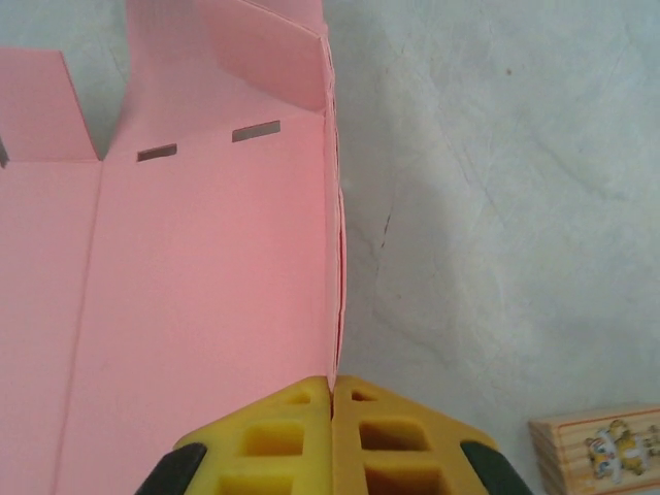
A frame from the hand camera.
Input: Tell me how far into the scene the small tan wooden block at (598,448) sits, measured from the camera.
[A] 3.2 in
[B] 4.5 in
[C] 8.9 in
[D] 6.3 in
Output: [D] 6.3 in
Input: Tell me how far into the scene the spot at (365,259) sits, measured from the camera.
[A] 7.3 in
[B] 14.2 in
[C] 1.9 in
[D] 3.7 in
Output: [A] 7.3 in
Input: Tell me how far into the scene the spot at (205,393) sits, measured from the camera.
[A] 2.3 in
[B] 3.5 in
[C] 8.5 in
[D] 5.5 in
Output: [D] 5.5 in
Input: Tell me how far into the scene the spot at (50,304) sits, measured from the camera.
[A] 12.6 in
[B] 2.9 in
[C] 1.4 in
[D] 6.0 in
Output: [D] 6.0 in
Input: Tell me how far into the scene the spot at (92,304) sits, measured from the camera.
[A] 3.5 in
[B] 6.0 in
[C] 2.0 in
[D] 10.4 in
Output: [B] 6.0 in
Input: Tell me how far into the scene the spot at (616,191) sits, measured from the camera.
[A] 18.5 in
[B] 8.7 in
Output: [B] 8.7 in
